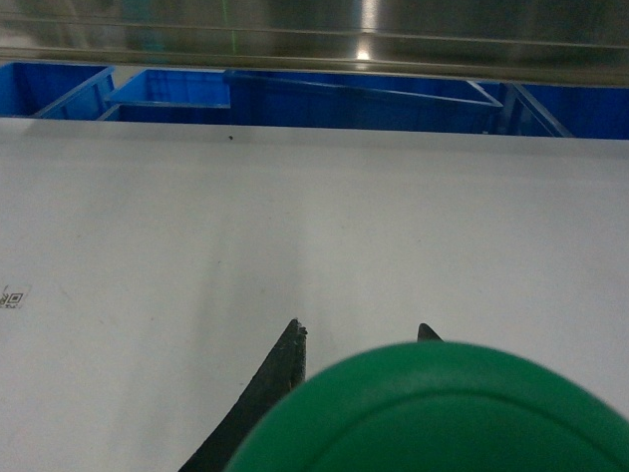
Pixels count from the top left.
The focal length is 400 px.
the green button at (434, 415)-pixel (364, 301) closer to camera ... The green button at (434, 415).
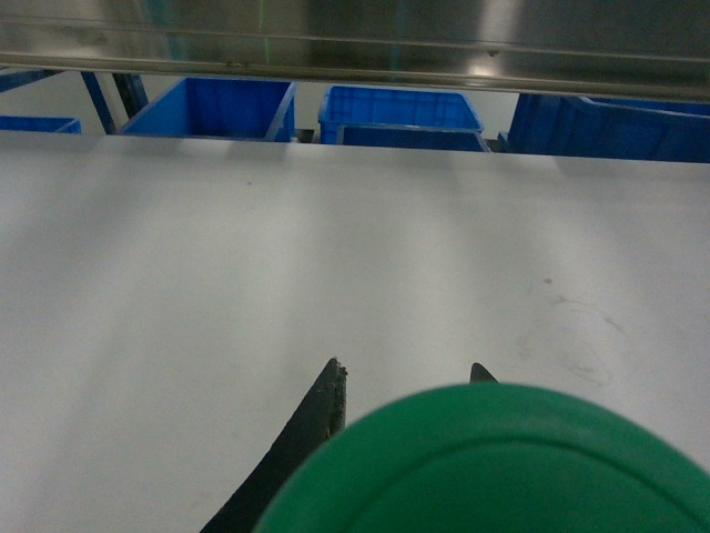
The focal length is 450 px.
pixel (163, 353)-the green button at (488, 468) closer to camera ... The green button at (488, 468).
